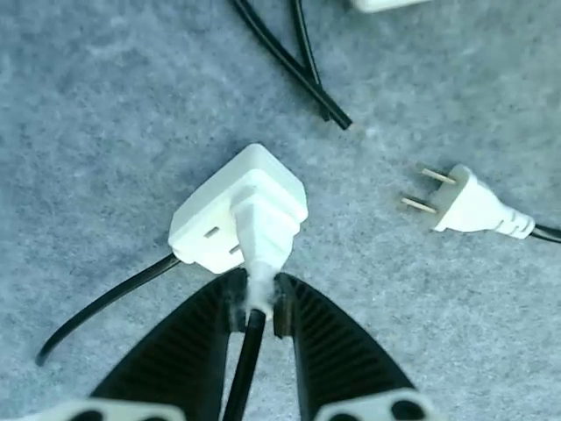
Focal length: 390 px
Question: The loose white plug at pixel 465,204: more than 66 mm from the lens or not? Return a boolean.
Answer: True

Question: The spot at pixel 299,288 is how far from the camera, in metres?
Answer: 0.12

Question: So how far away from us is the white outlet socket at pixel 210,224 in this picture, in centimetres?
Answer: 14

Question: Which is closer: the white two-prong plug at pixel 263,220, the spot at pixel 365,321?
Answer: white two-prong plug at pixel 263,220

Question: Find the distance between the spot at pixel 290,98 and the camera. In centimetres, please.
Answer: 13

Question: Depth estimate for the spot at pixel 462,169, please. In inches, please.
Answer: 5

